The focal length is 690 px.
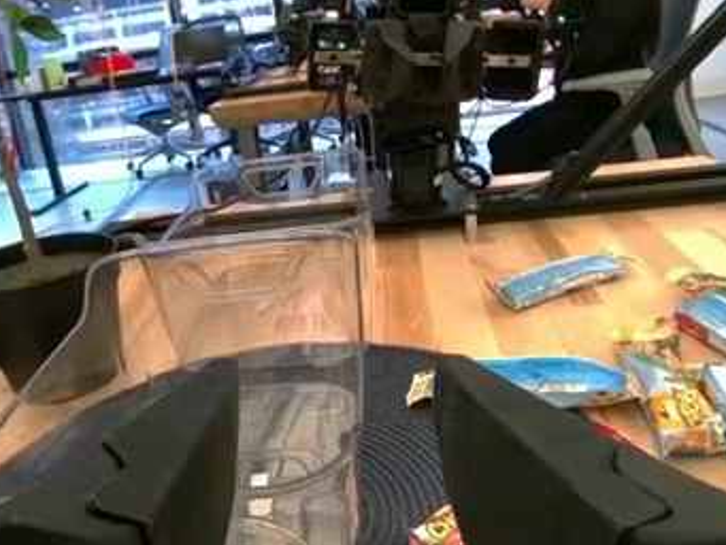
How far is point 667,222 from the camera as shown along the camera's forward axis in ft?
2.347

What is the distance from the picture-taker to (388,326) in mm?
551

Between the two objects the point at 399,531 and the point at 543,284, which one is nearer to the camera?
the point at 399,531

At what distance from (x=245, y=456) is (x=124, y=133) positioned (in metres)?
4.776

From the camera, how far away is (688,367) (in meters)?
0.444

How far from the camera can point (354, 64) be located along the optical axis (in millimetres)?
598

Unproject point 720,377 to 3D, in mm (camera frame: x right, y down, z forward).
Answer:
(200, 60, 416)

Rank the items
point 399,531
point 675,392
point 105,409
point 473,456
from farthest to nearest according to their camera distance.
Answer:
point 105,409, point 675,392, point 399,531, point 473,456

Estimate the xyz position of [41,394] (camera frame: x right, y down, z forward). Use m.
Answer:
(-0.233, 0.089, 0.476)

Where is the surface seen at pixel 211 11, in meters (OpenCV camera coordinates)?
(-1.008, -1.735, 4.487)

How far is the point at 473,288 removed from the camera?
605 millimetres

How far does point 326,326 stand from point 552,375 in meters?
0.161

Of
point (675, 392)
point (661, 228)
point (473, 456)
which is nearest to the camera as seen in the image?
point (473, 456)

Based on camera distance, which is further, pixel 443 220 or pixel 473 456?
pixel 443 220

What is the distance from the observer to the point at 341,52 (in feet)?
1.960

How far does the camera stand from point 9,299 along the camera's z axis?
1.456 ft

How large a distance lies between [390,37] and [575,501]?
20.58 inches

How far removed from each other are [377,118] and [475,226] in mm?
157

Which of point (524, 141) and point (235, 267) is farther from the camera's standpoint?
point (524, 141)

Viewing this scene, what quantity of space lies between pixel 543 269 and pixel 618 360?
0.482ft

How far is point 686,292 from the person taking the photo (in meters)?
0.560

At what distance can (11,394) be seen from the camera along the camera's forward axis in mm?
496

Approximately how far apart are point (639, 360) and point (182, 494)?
42.6cm
